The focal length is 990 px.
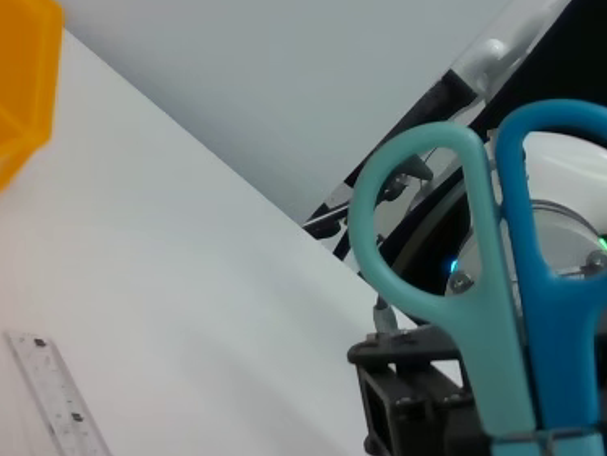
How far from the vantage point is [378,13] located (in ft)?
2.644

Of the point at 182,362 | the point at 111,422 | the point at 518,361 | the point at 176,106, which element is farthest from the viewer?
the point at 176,106

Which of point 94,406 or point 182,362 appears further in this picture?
point 182,362

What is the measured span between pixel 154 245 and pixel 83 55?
22.9 cm

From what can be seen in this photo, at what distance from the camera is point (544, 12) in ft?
6.964

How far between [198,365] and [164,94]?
13.65 inches

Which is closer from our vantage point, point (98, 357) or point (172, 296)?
point (98, 357)

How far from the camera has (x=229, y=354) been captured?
0.598 m

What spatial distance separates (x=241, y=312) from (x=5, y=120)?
0.220 metres

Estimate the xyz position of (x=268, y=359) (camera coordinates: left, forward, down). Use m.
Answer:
(0.022, 0.626, 0.082)

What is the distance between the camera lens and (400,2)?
0.801 metres

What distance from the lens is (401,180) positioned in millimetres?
1737

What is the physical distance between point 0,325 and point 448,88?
144.8 cm

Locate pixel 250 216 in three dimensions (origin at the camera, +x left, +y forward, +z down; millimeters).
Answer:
(41, 773, -9)

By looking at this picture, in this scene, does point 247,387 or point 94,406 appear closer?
point 94,406

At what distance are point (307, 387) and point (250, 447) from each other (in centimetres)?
9.9

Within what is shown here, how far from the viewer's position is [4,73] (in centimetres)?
48.8

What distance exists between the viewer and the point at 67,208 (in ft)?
1.942

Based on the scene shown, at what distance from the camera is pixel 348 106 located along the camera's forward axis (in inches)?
33.09

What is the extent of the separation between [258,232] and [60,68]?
0.196m

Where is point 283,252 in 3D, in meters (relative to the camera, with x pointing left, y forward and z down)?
(0.016, 0.765, 0.019)

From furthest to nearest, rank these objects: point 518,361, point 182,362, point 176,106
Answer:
point 176,106, point 182,362, point 518,361

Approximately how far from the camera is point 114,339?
0.526 metres
